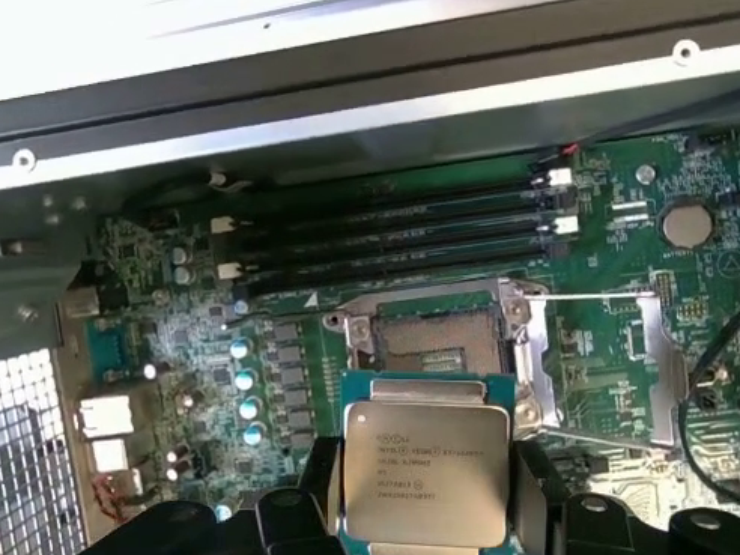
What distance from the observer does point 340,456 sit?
0.142 metres

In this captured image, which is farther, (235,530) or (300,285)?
(300,285)

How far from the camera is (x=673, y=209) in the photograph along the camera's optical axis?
0.255 metres

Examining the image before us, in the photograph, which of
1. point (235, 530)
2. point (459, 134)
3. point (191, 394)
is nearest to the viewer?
point (235, 530)

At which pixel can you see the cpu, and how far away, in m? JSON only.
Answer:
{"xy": [424, 474], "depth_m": 0.141}

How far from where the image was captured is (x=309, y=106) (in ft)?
0.402

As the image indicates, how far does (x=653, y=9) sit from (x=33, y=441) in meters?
0.337

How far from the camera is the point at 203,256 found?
287 mm

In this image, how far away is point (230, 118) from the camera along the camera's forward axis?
0.125 m

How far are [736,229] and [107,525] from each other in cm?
31.8

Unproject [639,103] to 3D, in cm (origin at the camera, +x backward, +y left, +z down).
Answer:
(-19.3, -8.9, -5.7)

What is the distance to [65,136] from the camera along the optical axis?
0.130 m

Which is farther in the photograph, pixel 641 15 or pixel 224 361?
pixel 224 361

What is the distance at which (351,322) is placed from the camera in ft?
0.898

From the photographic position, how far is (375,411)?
14.3 centimetres

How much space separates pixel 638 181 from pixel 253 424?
0.696 feet

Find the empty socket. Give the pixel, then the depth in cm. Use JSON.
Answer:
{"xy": [432, 327], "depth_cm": 27.0}

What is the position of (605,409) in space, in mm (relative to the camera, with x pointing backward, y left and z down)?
(-269, -109, 61)

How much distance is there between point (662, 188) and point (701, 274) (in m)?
0.042
